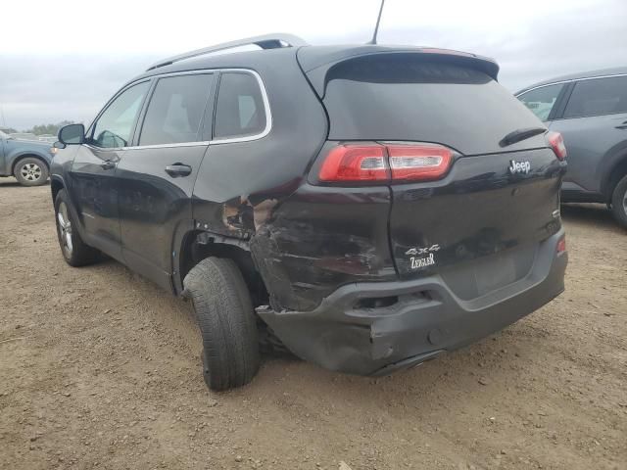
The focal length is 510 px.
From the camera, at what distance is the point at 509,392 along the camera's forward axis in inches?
101

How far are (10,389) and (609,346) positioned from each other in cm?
338

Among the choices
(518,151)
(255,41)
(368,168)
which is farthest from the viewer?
(255,41)

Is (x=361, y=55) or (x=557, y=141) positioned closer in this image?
(x=361, y=55)

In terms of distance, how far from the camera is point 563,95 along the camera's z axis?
6.12 metres

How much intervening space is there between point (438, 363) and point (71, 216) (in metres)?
3.51

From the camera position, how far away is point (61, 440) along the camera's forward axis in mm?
2328

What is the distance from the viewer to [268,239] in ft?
7.13

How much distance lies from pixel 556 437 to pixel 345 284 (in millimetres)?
1172

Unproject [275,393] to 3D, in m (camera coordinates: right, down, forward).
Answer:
(-0.20, 0.82, 2.64)

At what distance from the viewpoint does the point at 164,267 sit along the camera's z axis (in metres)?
3.13

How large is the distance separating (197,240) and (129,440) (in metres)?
1.04

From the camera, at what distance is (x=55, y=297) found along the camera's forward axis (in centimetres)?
412

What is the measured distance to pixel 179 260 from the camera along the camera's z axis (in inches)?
115

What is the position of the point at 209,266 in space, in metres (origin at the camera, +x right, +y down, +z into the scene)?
(-0.54, 0.17, 2.64)

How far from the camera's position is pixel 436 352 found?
2125 millimetres

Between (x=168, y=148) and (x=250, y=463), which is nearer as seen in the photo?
(x=250, y=463)

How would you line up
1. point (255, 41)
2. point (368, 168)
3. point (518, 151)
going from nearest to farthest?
point (368, 168) → point (518, 151) → point (255, 41)

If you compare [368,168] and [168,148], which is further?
[168,148]

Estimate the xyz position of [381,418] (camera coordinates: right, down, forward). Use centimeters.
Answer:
(32, 87, 242)

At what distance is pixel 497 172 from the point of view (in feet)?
7.27

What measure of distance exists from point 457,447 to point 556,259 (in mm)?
1100

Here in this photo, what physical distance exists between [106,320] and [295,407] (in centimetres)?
181
